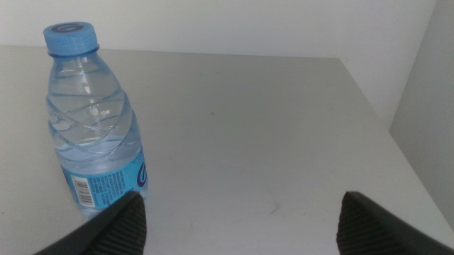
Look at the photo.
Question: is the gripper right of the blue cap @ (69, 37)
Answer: yes

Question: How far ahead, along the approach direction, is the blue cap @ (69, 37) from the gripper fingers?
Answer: approximately 4.3 inches

